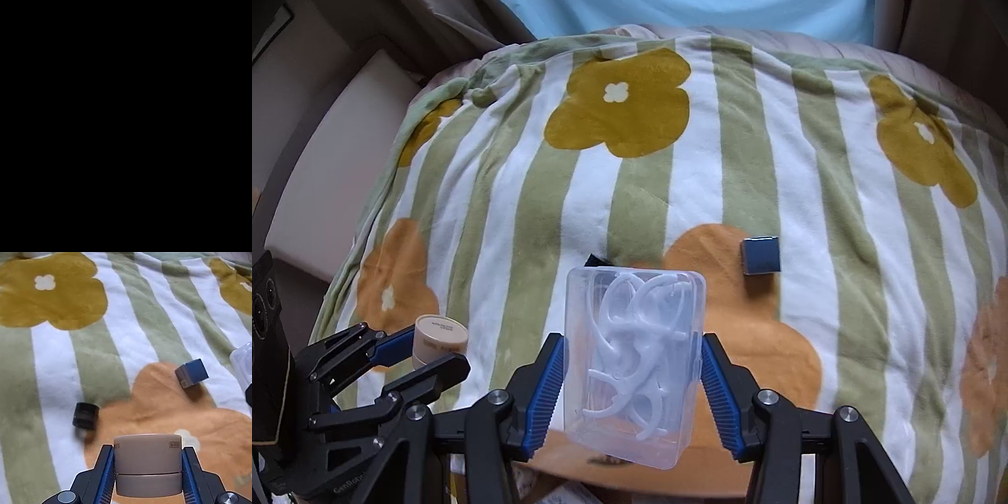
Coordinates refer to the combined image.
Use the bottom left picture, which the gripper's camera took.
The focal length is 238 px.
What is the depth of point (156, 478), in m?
0.105
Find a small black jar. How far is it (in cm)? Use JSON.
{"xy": [86, 416], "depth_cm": 33.1}
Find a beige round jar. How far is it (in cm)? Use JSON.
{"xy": [149, 470], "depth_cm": 10.5}
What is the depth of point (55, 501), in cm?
7.5
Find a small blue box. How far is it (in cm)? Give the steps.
Location: (192, 373)
Edges: (178, 380), (204, 367)
Size in the image = √((204 - 178)² + (380 - 367)²) = 29 px
True size ≈ 5.2 cm
Depth = focal length × true size / size in the image = 238 × 5.2 / 29 = 42.7 cm
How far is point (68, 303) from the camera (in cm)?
43.5
